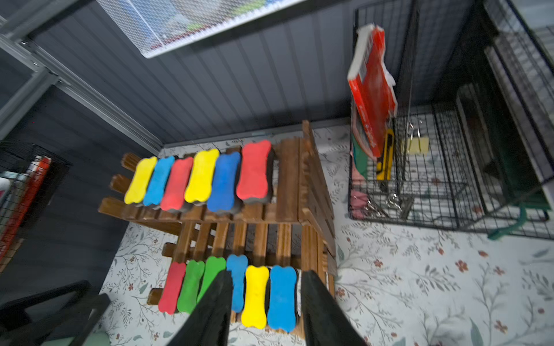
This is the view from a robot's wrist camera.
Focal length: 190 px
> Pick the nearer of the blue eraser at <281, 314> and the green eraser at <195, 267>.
The blue eraser.
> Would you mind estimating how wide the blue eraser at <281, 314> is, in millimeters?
35 mm.
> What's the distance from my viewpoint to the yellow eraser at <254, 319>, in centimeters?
27 cm.
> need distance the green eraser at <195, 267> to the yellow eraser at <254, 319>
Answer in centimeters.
13 cm.
